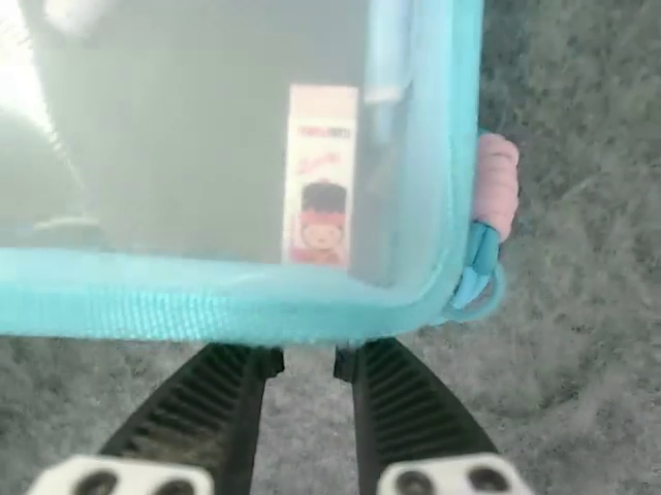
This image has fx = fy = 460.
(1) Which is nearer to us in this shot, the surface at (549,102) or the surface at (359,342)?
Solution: surface at (359,342)
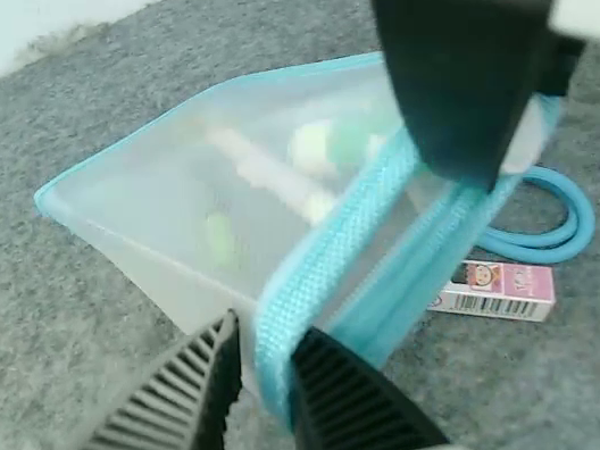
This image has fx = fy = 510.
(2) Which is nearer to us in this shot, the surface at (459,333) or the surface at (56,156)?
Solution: surface at (459,333)
